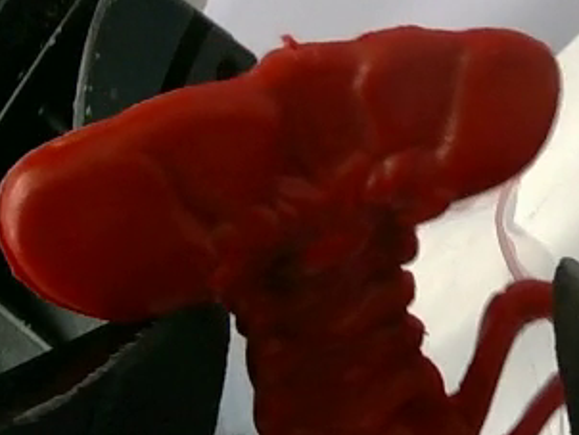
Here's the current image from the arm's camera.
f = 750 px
How far is the spot at pixel <296, 211> located from the spot at pixel <397, 46>? [cm] Roughly is fine.
=> 3 cm
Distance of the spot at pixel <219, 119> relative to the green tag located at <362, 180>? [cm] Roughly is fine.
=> I can't find the green tag in this picture.
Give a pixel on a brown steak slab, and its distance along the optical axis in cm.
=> This photo doesn't show any brown steak slab.
Depth estimate for the red toy lobster located at <328, 232>, please. [cm] Roughly is fine.
=> 13 cm
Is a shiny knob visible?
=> nope
